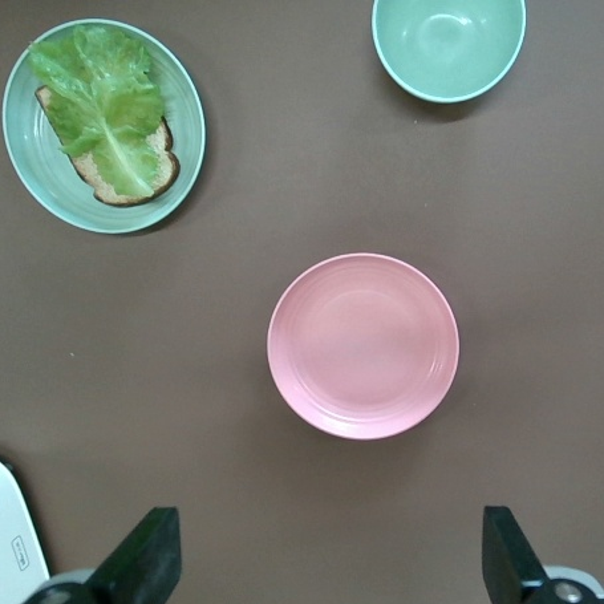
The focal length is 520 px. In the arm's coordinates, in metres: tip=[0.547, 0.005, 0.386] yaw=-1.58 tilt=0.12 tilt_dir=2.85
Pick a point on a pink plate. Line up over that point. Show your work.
Pink plate: at (363, 339)
Going straight down, the gripper lands at: (368, 307)
Gap right in the picture ≈ -0.007 m
Gap up in the picture ≈ -0.033 m
Picture right, in the arm's axes = (cos(yaw), sin(yaw)) = (cos(-1.58), sin(-1.58)) = (-0.009, -1.000)
Picture up, in the arm's axes = (-sin(yaw), cos(yaw)) = (1.000, -0.009)
Move = gap right × picture right + gap up × picture up = -0.007 × (-0.009, -1.000) + (-0.033) × (1.000, -0.009) = (-0.033, 0.007) m
Goal = tip + move = (0.547, 0.005) + (-0.033, 0.007) = (0.514, 0.012) m
Distance to move = √((-0.033)² + 0.007²) = 0.034 m
Lined up to begin with (within 0.02 m)? 0.034 ≥ 0.02, so no
